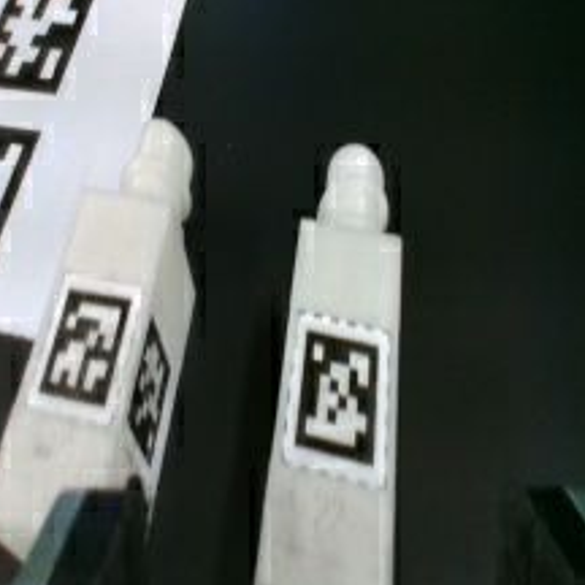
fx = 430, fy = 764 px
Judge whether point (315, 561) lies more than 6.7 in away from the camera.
no
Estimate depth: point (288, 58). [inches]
The depth is 8.1 in.
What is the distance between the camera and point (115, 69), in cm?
20.8 cm.
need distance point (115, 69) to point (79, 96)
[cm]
~1.8 cm
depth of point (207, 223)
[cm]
I'd estimate 17.3 cm.
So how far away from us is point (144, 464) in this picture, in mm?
127 mm from the camera.
